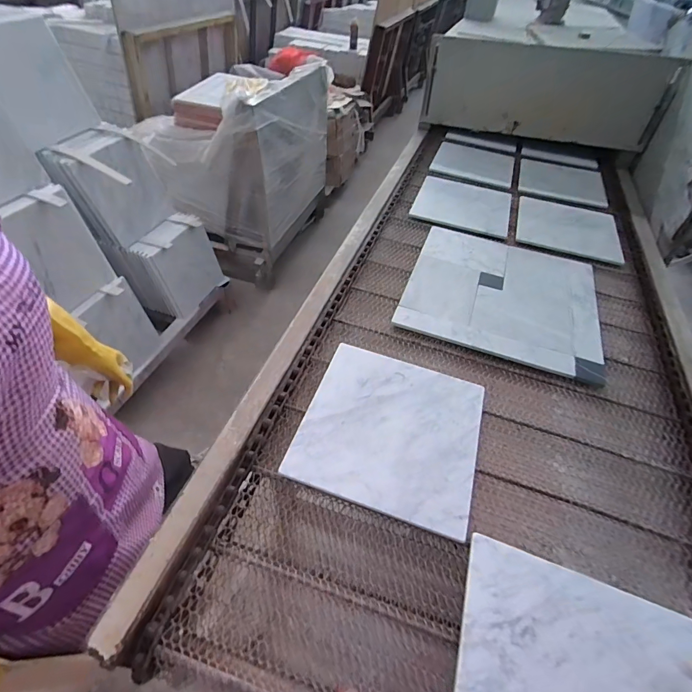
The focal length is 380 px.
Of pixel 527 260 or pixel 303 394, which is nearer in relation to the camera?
pixel 303 394

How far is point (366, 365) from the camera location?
0.76m

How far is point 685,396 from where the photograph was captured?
2.569 ft

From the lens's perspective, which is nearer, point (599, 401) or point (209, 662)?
point (209, 662)

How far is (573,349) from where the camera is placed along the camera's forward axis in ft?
2.73

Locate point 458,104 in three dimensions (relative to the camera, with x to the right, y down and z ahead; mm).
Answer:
(455, -972, 1576)

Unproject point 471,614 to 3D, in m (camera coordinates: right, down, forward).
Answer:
(0.162, 0.347, 0.480)

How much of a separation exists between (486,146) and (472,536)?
163.7 cm

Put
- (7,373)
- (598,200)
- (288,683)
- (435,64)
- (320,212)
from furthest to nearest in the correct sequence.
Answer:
(320,212) → (435,64) → (598,200) → (288,683) → (7,373)

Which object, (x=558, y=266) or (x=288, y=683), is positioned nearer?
(x=288, y=683)

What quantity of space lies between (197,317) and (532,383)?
1.38 metres

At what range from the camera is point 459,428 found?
677 mm

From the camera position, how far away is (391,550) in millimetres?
551

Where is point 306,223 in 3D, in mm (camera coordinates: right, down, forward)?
(-237, -725, 2301)

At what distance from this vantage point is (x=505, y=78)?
1497 millimetres

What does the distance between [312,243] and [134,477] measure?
1.80 meters

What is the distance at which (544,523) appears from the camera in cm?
59.8

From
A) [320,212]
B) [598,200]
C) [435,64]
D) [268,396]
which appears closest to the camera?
[268,396]

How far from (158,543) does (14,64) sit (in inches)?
59.14

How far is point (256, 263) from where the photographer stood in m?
1.87

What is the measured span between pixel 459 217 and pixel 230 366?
1056 mm

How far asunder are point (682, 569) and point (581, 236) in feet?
2.88

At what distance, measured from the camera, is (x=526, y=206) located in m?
1.23
